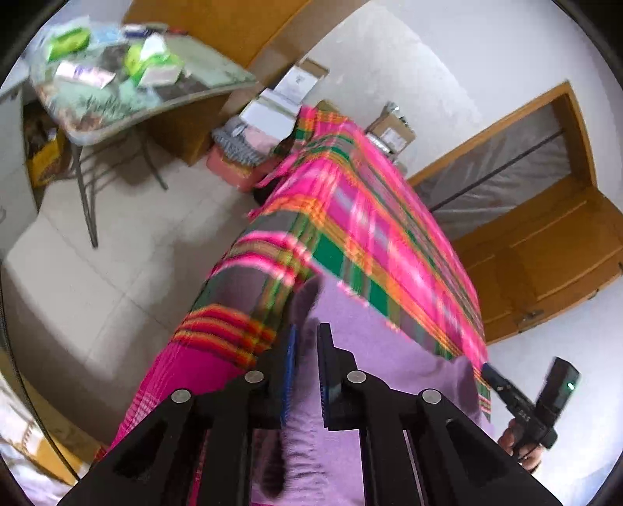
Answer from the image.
the spot at <362, 107> or the spot at <333, 410> farther away ... the spot at <362, 107>
the spot at <420, 417> or the spot at <483, 160> farther away ... the spot at <483, 160>
the spot at <192, 399> or the spot at <180, 100> farther away ... the spot at <180, 100>
3D dist the spot at <362, 107> to the spot at <483, 160> ... 0.890 m
depth of the spot at <356, 136> ... 0.425 m
